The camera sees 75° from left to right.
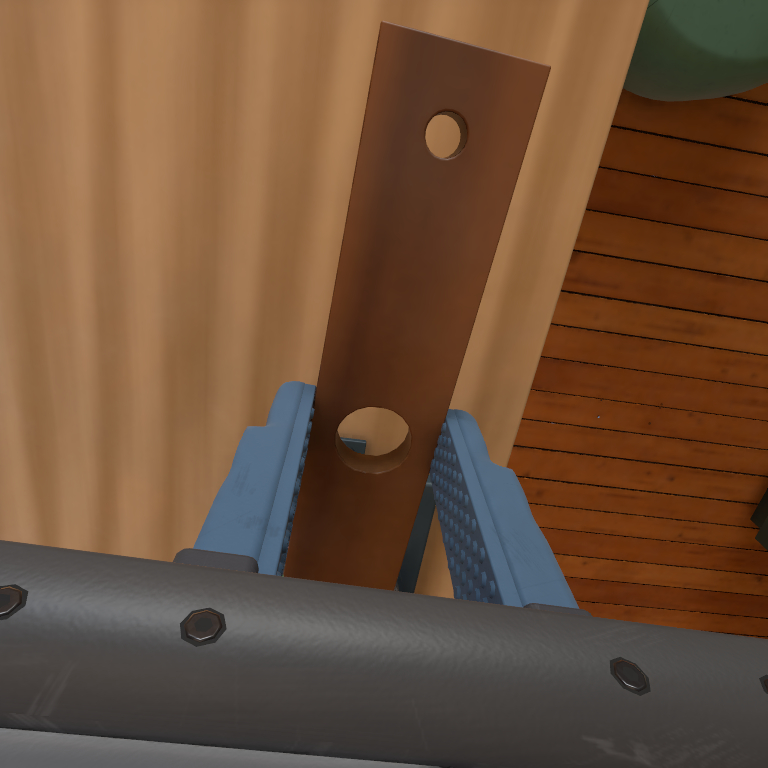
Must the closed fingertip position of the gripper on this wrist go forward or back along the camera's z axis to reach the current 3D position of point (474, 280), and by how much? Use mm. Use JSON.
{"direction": "back", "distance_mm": 26}

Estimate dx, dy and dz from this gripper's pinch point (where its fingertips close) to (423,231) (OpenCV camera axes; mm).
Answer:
(13, -50, -31)

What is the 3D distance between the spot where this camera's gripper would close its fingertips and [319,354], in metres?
0.184

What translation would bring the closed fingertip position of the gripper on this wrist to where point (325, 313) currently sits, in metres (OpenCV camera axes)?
(-0.034, -0.057, 0.166)

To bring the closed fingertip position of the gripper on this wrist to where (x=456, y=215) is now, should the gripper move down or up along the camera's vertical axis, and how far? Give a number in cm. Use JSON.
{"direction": "up", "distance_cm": 5.3}

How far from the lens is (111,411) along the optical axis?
34.1cm

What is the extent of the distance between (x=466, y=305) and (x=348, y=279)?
31 mm

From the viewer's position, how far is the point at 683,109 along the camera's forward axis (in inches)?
40.87

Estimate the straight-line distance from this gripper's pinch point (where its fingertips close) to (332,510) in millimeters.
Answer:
30

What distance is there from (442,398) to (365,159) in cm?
6.5

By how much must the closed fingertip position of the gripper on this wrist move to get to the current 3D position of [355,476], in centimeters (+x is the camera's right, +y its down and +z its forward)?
(-0.6, 1.6, -0.2)

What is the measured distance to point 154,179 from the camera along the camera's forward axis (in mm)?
283

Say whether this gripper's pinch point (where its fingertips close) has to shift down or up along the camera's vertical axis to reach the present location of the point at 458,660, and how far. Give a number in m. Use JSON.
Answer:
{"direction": "down", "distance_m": 0.019}

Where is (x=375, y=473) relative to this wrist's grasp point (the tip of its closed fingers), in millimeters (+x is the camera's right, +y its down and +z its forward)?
(1, 15, -2)

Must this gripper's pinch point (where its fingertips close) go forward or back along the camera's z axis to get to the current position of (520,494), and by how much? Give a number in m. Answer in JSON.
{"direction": "back", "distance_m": 0.038}

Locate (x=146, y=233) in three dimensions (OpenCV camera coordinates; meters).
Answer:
(-0.141, -0.089, 0.294)

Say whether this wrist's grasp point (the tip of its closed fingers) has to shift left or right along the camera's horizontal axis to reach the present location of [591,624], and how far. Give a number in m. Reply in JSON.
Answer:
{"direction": "right", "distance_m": 0.031}

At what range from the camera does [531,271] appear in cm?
31.2

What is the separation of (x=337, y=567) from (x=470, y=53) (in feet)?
0.486

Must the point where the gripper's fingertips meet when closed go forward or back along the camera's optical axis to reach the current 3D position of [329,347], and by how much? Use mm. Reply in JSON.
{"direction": "back", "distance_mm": 19}
